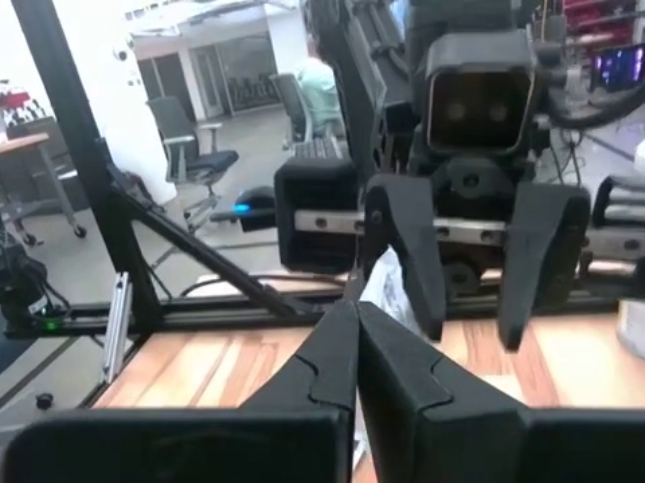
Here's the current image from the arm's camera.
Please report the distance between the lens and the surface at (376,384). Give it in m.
About 0.081 m
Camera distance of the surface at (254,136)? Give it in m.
About 4.330 m
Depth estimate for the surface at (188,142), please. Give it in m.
About 3.507 m
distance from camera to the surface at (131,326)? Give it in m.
About 0.649 m
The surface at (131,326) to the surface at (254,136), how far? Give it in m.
About 3.885 m
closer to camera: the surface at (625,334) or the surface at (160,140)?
The surface at (625,334)
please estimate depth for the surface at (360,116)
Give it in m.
About 0.498 m
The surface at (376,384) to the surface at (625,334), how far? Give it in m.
About 0.497 m
